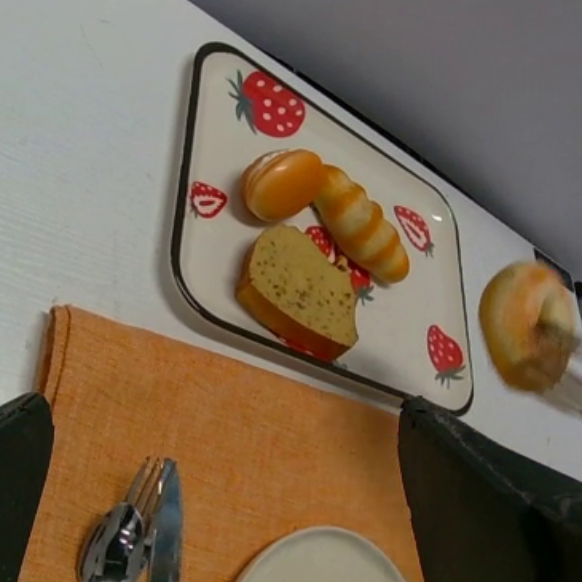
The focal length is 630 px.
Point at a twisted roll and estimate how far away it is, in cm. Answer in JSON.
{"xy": [361, 220], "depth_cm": 54.4}
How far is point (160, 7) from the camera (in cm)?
51.4
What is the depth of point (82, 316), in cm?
35.4
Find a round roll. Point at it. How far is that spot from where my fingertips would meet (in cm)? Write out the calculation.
Where the fingertips would meet: pixel (222, 409), depth ≈ 14.9 cm
Round roll: pixel (283, 185), depth ≈ 48.1 cm
Forward = object depth − fingertip depth = 48.1 − 14.9 = 33.2 cm
Right of the fingertips ≈ 3.5 cm
Down from the fingertips ≈ -13.5 cm
Distance = √(forward² + right² + down²) = √(33.2² + 3.5² + (-13.5)²) = 36.0 cm
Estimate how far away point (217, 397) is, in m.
0.409
